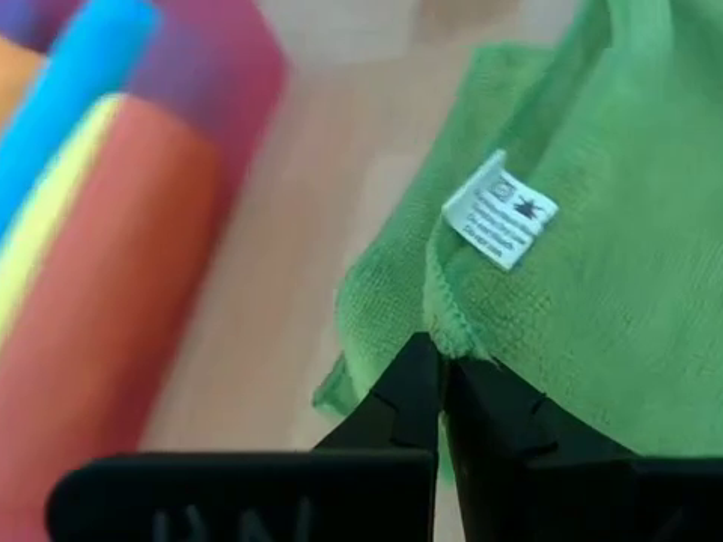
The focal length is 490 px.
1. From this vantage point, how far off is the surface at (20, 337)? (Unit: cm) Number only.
16.5
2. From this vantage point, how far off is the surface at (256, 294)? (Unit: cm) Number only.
20.8
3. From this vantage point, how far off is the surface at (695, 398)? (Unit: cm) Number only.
12.7
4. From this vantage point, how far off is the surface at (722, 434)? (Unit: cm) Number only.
12.2
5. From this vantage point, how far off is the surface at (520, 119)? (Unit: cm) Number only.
16.4
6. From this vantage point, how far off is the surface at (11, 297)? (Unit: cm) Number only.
17.2
